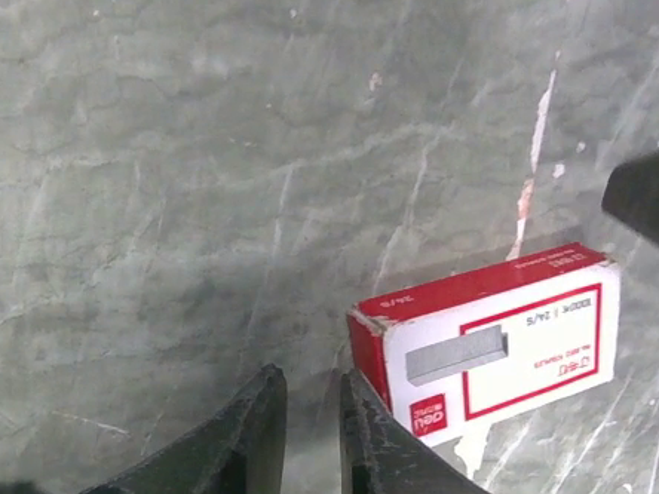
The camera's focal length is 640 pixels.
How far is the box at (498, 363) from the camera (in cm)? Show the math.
True size ≈ 4.0 cm
Edge pixels: (473, 270), (513, 414)
Apparent size = √((513 - 473)² + (414 - 270)²) = 149 px
Depth = focal length × true size / apparent size = 640 × 4.0 / 149 = 17.2 cm
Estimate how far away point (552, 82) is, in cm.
16.1
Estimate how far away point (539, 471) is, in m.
0.203
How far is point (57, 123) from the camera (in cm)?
12.1
